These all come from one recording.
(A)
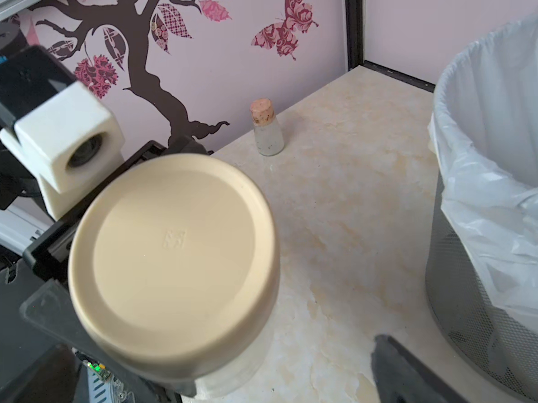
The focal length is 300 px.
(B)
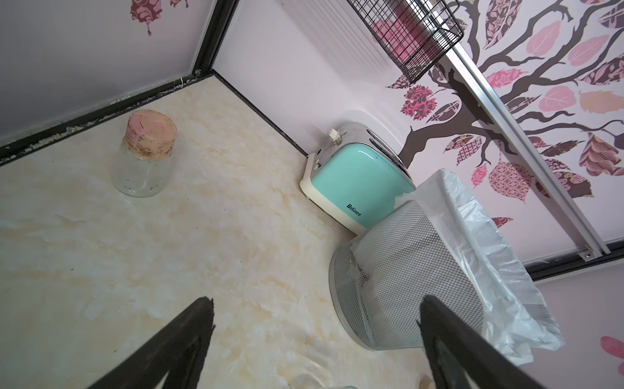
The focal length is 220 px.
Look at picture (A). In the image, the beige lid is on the left.
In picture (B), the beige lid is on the left.
